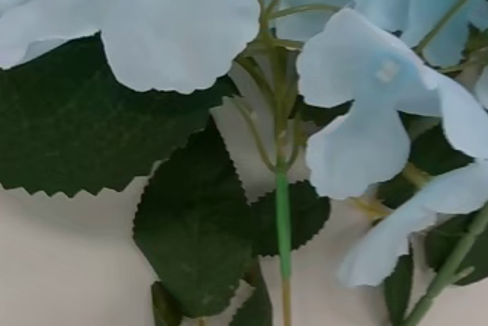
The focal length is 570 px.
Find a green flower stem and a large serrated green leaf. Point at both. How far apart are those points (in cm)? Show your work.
Green flower stem: pixel (450, 269), depth ≈ 25.6 cm
Large serrated green leaf: pixel (68, 120), depth ≈ 18.5 cm
Difference across the image ≈ 15.8 cm
Depth difference = 25.6 - 18.5 = 7.1 cm
Distance = √(difference across the image² + depth difference²) = √(15.8² + 7.1²) = 17.3 cm
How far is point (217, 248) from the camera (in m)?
0.214
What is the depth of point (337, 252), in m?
0.250
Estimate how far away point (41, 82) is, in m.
0.181
